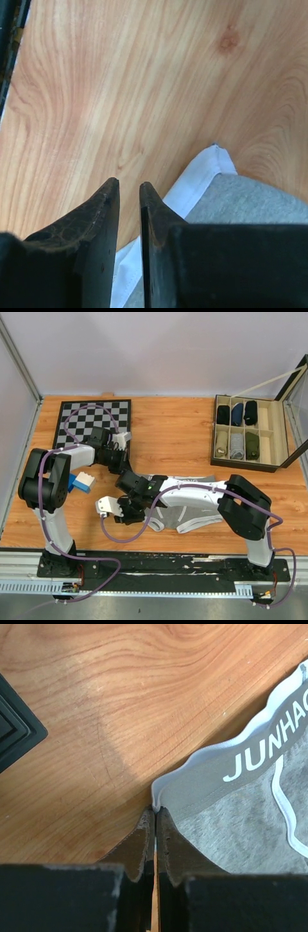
the underwear at column 249, row 199 → the point at column 287, row 132 length (inches)	2.0
the point at column 133, row 17 ↔ the point at column 92, row 205 distance (inches)	4.4
depth of the point at column 219, row 114 (inches)	6.8
sensor-to-underwear at column 249, row 199 distance (inches)	6.7
depth to the point at column 287, row 132 (inches)	7.0
the point at column 133, row 17 depth from viewpoint (inches)	6.2
nearest to cam (the point at column 140, row 124|the point at column 92, row 205)	point at column 92, row 205
